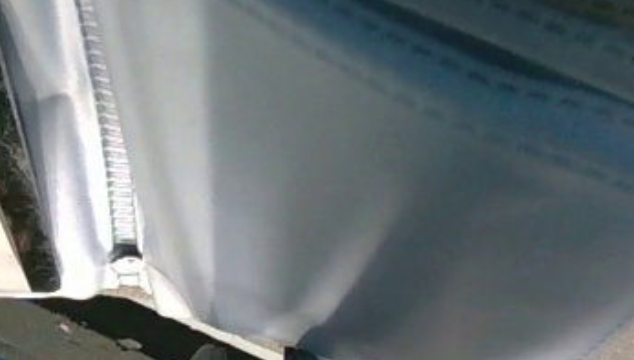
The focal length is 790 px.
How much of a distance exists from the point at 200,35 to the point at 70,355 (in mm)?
143

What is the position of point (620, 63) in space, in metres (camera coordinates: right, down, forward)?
(0.026, -0.010, 0.072)

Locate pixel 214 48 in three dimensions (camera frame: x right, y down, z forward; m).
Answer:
(-0.010, -0.013, 0.080)

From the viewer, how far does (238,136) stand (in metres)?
0.090

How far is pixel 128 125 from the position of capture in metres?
0.103

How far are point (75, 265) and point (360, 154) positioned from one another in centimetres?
7.5

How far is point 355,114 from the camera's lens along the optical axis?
0.081 metres

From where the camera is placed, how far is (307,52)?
0.249ft

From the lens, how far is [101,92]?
0.336 ft

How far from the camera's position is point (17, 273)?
0.464 feet

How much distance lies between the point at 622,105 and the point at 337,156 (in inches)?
1.14

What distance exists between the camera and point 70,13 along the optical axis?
92 mm

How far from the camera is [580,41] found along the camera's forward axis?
7.2cm

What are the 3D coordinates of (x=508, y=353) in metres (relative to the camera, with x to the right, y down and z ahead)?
(0.026, 0.024, 0.107)

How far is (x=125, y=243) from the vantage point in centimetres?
13.7
